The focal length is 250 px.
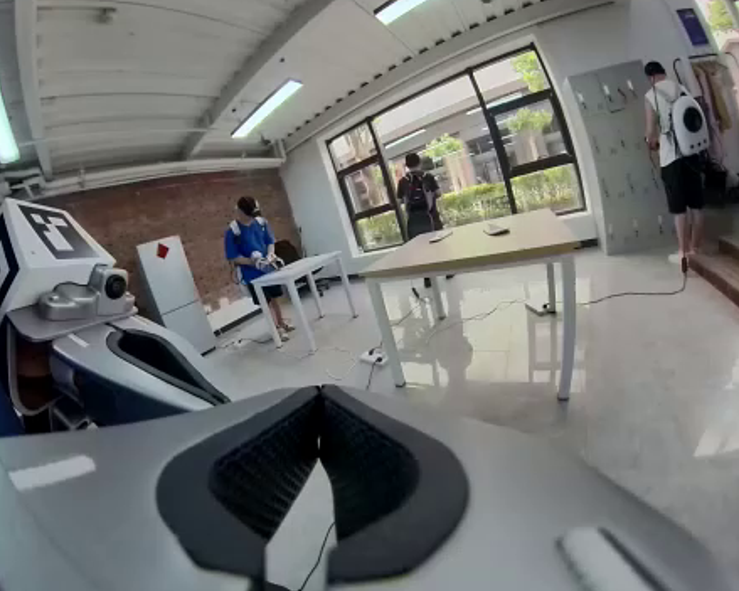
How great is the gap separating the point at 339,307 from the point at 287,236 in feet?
6.896

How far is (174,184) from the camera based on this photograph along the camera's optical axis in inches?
105.14

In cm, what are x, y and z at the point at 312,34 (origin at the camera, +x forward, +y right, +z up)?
(157.1, -42.7, 238.2)

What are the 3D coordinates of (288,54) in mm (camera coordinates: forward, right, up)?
(1733, -703, 2339)

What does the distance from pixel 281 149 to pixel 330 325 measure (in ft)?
10.943

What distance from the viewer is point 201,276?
10.082 feet

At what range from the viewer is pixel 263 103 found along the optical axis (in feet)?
6.359

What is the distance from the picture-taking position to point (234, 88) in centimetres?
177.2

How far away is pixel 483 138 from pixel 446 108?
654 millimetres

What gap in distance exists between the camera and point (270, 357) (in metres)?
2.230

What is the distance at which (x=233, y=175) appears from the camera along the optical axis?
344.7 centimetres

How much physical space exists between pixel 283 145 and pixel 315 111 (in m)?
0.999

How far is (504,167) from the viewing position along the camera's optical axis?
2.871 meters

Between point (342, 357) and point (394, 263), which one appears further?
point (342, 357)

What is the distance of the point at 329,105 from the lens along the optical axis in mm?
3119

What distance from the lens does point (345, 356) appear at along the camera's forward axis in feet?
6.478

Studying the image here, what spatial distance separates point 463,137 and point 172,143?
13.089 ft

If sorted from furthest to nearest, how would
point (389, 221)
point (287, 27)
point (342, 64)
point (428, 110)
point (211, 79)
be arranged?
point (389, 221) → point (428, 110) → point (342, 64) → point (211, 79) → point (287, 27)

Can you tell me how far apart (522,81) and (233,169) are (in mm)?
4335

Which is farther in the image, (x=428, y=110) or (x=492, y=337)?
(x=428, y=110)

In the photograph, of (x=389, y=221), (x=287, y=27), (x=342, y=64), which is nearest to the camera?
(x=287, y=27)

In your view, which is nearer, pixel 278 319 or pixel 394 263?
pixel 394 263

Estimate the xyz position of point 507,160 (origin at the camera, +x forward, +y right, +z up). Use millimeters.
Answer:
(2823, 1811, 1637)
